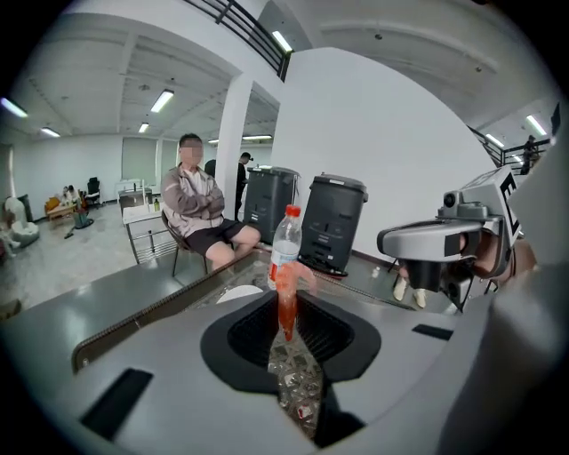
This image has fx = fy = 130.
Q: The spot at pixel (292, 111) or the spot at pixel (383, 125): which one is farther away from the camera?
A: The spot at pixel (292, 111)
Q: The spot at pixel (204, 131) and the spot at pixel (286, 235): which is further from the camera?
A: The spot at pixel (204, 131)
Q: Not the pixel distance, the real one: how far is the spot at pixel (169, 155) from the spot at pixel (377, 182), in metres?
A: Approximately 6.27 meters
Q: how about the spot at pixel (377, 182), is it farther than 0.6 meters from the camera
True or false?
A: True
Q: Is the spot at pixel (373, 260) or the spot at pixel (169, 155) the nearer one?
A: The spot at pixel (373, 260)
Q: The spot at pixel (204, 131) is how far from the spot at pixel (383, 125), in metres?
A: Approximately 5.25 meters
